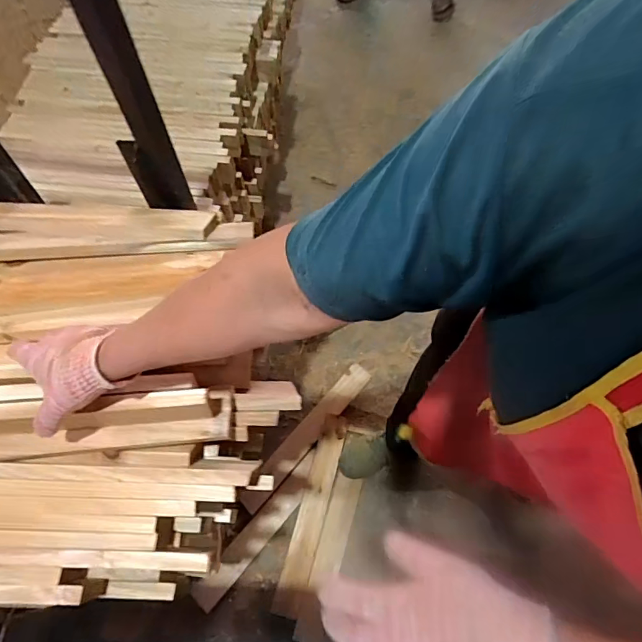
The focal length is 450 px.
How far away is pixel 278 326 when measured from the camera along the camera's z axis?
368mm

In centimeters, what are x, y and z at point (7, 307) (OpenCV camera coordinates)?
(-43.3, -1.8, 61.9)

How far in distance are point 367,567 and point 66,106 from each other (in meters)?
1.386

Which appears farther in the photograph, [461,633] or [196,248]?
[196,248]

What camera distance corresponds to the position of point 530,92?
18.8 centimetres

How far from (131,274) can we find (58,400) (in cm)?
22.4

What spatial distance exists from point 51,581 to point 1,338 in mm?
308

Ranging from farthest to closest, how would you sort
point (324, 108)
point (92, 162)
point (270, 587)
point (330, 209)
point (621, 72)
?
point (324, 108)
point (270, 587)
point (92, 162)
point (330, 209)
point (621, 72)

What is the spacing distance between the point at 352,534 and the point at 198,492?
0.779 metres

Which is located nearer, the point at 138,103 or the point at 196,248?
the point at 138,103

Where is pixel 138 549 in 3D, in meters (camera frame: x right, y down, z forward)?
(-0.216, 0.271, 0.530)

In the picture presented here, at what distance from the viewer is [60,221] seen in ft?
2.435

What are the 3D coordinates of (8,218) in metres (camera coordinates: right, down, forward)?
(-0.520, -0.171, 0.745)

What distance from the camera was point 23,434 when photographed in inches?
22.06

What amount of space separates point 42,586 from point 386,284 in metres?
0.538

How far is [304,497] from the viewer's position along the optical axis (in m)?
1.230

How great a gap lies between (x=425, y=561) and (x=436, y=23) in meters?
2.506

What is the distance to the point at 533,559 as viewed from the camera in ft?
3.837

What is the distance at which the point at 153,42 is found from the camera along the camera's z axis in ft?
3.837

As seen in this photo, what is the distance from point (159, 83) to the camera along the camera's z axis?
1116mm

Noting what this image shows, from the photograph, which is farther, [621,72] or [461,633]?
[461,633]

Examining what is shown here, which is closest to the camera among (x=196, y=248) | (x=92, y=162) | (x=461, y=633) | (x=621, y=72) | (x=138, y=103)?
(x=621, y=72)

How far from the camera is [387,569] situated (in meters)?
1.175
